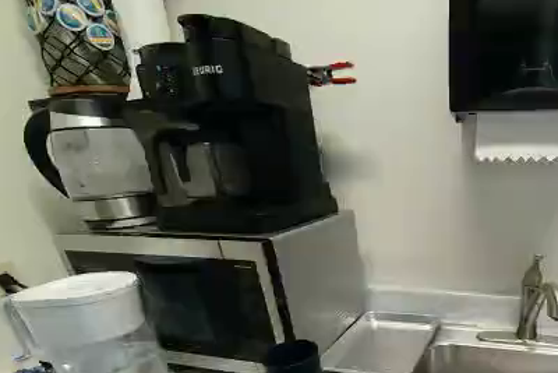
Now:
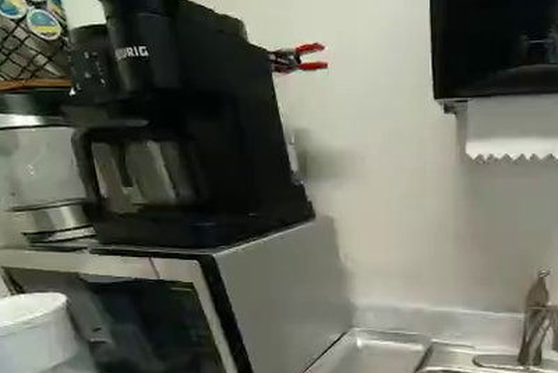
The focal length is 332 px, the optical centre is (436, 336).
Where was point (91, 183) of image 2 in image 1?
[157, 178]
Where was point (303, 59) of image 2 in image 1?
[334, 74]
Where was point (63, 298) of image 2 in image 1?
[133, 275]
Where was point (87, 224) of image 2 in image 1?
[143, 214]
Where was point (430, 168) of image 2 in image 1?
[439, 168]
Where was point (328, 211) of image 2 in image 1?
[349, 206]
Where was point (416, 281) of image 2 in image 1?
[425, 268]
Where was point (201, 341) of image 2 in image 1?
[254, 312]
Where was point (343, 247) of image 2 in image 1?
[360, 239]
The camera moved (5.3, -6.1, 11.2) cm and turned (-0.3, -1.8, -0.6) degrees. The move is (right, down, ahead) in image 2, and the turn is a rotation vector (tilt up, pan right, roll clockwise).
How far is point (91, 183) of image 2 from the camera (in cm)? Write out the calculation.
In image 1: (157, 178)
Lens distortion: too large to triangulate
Estimated depth ~ 50.9 cm
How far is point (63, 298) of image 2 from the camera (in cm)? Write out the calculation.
In image 1: (133, 275)
Lens distortion: too large to triangulate
Estimated depth ~ 51.4 cm
